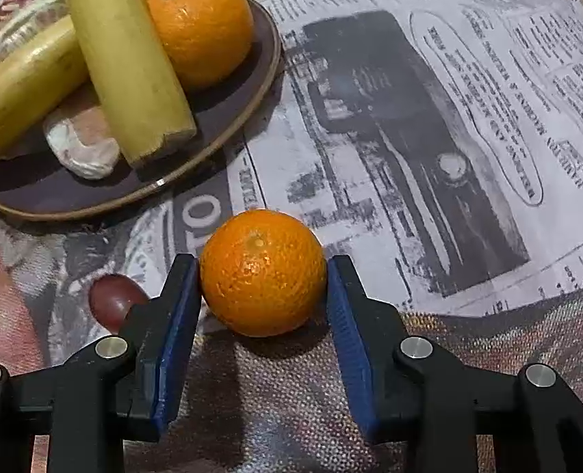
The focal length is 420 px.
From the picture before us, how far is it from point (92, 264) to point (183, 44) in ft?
0.347

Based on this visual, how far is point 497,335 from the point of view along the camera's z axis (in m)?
0.140

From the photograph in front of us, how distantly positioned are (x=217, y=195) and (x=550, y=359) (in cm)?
14.7

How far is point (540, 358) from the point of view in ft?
0.443

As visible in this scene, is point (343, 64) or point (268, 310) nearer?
point (268, 310)

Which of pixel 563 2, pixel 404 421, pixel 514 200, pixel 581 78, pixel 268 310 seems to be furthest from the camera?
pixel 563 2

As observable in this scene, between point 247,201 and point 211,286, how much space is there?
5.4 cm

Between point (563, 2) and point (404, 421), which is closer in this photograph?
point (404, 421)

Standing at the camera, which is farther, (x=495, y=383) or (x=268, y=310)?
(x=268, y=310)

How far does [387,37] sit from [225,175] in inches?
4.84

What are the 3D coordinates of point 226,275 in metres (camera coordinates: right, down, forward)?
(-0.018, 0.011, 0.115)

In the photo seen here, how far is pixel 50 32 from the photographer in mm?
163

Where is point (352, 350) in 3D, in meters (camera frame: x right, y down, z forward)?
(0.013, 0.025, 0.091)

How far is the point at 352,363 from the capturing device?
8.9 cm

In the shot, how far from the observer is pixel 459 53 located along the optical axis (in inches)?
8.10

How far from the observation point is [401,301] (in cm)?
14.0

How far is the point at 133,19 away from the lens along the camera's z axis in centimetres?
14.8

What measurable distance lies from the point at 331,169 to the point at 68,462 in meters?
0.142

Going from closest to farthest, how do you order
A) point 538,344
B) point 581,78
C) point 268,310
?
point 268,310, point 538,344, point 581,78

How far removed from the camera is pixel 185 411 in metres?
0.125

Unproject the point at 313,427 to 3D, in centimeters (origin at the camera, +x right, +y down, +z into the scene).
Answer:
(0.8, 5.9, 12.0)

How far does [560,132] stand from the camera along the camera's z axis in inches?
7.10

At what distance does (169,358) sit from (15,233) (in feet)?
0.480
